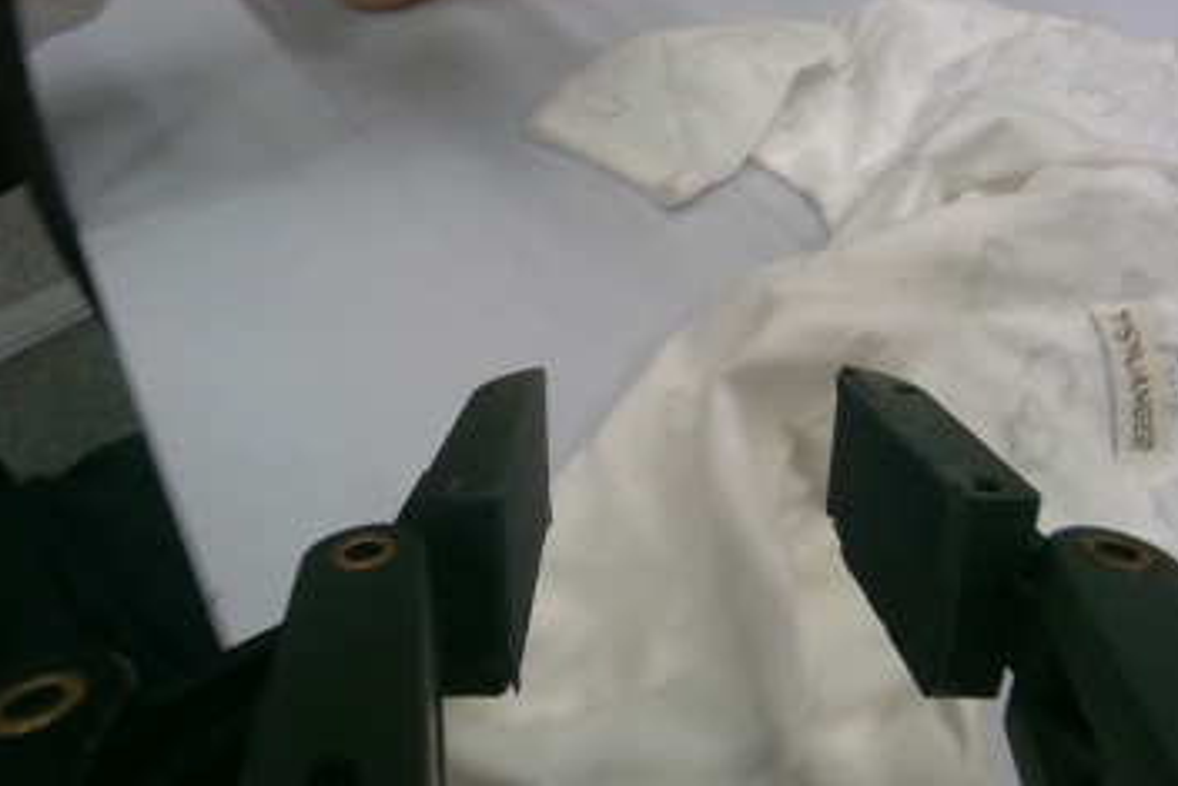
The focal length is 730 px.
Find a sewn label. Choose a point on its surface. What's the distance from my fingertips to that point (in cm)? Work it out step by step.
Where the fingertips would meet: at (681, 439), depth ≈ 11.2 cm
Sewn label: at (1149, 382), depth ≈ 20.1 cm
Forward = object depth - fingertip depth = 20.1 - 11.2 = 8.9 cm
Right of the fingertips ≈ 13.8 cm
Down from the fingertips ≈ -0.9 cm
Distance = sqrt(forward^2 + right^2 + down^2) = sqrt(8.9^2 + 13.8^2 + (-0.9)^2) = 16.4 cm
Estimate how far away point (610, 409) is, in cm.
21.1
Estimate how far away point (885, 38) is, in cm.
29.2
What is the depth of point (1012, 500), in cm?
7.0
